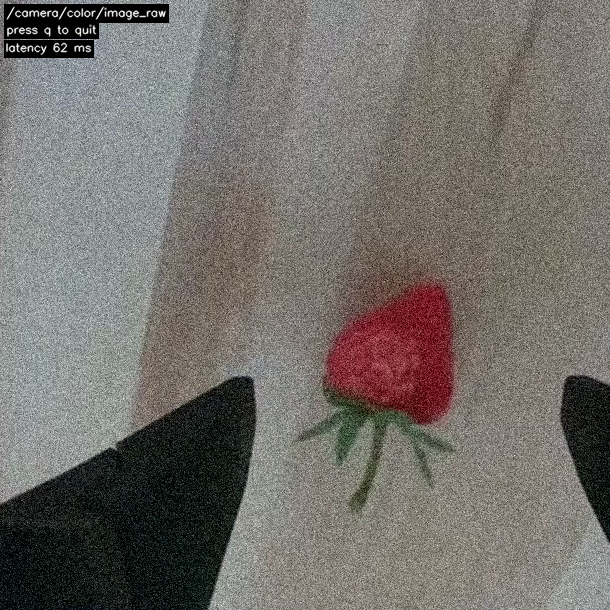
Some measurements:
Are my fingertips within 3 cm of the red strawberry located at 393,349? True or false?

True.

